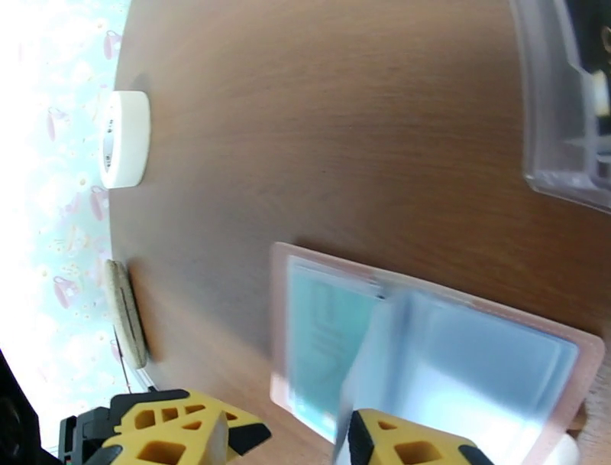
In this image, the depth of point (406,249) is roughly 12.3 centimeters.
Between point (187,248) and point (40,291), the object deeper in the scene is point (40,291).
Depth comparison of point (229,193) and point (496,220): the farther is point (229,193).
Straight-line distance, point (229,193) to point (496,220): 15.7 centimeters.
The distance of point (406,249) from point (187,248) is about 19.1 centimeters.
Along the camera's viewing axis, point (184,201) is 24.9 centimeters out.
